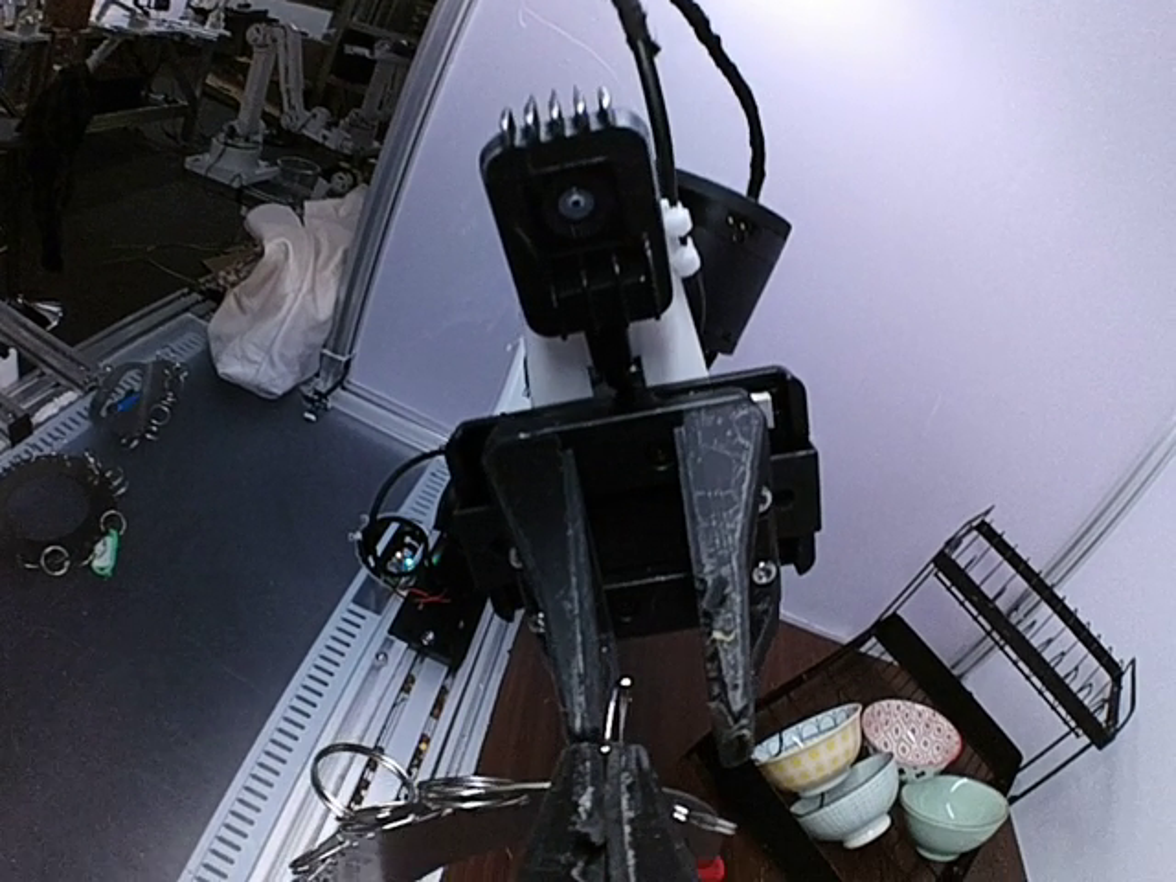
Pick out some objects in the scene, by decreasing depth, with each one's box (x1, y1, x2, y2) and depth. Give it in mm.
white cloth bag: [208, 187, 366, 399], 603 mm
black metal dish rack: [691, 511, 1136, 882], 578 mm
pink patterned bowl: [862, 700, 963, 783], 534 mm
light blue bowl: [900, 775, 1009, 862], 483 mm
yellow patterned bowl: [752, 704, 862, 796], 455 mm
light blue bowl: [790, 753, 899, 849], 425 mm
green key tag: [90, 531, 121, 579], 405 mm

